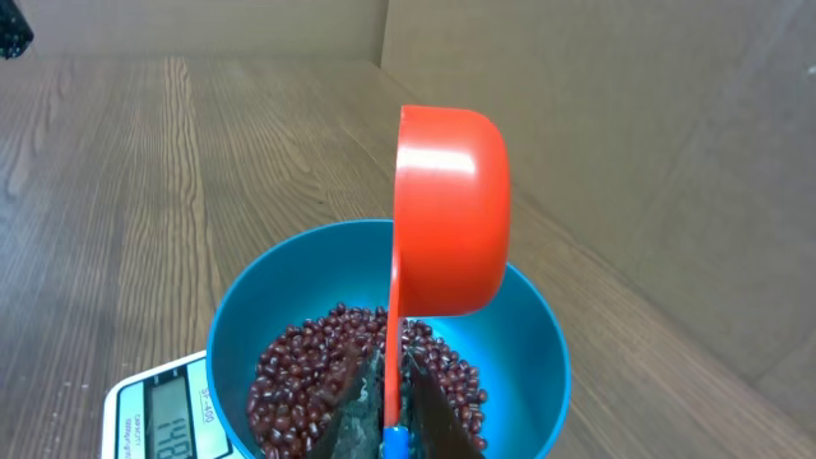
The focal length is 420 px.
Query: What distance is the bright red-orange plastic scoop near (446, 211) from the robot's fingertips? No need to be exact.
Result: About 0.04 m straight-line.
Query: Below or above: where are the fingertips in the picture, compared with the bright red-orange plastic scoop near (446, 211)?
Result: In the picture, the fingertips are below the bright red-orange plastic scoop near (446, 211).
